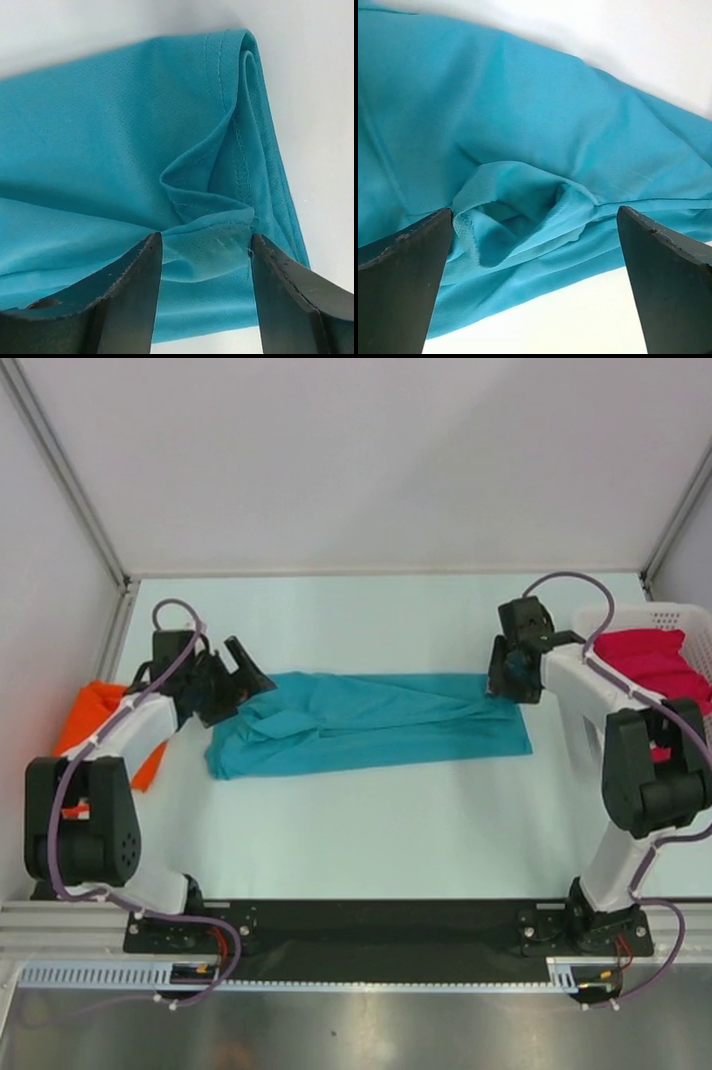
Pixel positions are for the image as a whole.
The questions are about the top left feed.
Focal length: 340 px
The lateral offset of the teal shirt at (56, 164) from the gripper fingertips is 9.0 centimeters left.
Measured from the camera, the teal shirt at (56, 164) is 20.3 centimeters away.
